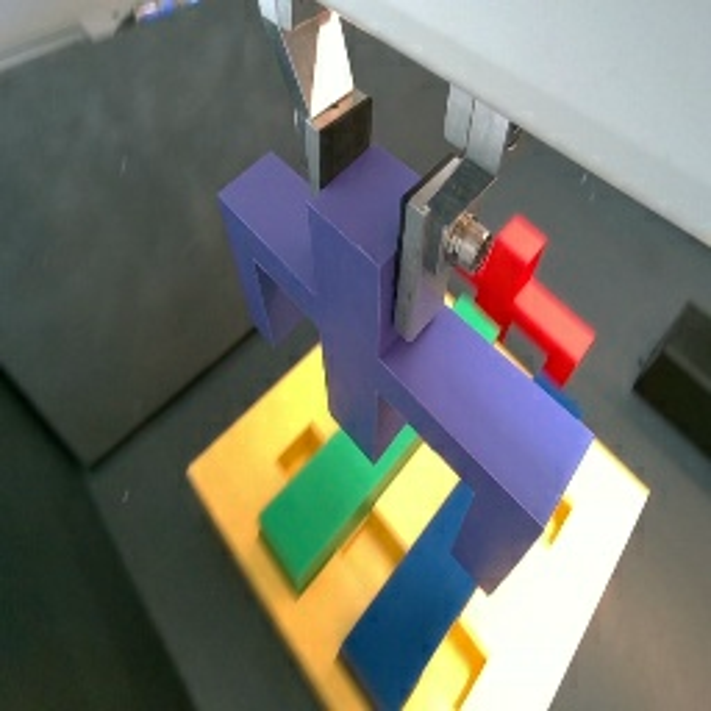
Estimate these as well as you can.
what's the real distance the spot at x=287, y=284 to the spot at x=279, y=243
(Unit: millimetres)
approximately 13 millimeters
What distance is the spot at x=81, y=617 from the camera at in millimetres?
approximately 234 millimeters
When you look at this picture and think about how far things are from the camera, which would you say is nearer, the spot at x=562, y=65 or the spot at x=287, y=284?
the spot at x=562, y=65
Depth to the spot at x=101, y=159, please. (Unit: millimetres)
approximately 326 millimeters
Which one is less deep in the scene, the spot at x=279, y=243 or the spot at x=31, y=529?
the spot at x=279, y=243
